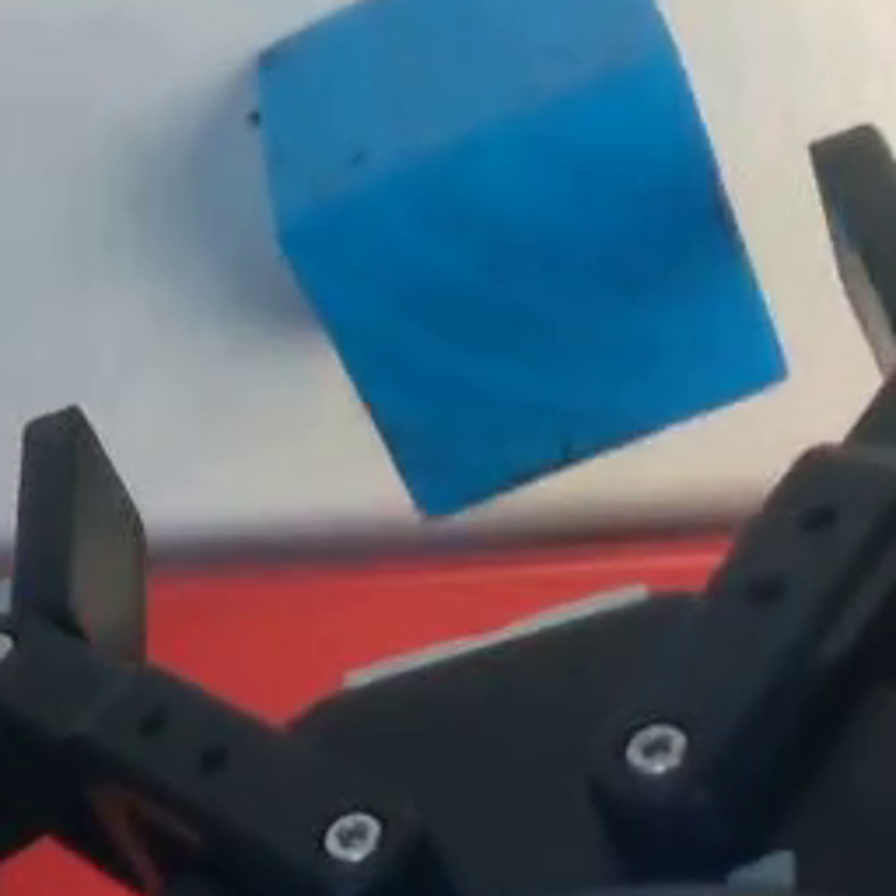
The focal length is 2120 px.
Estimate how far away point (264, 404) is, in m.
0.323
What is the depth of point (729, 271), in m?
0.254
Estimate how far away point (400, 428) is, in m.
0.268
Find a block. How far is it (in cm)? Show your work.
Pixel: (502, 211)
Endpoints: (302, 289), (702, 131)
Apparent size = sqrt((702 - 302)^2 + (289 - 131)^2) = 430 px
Physical size ≈ 4.9 cm
Depth = focal length * physical size / apparent size = 2120 * 4.9 / 430 = 24.2 cm
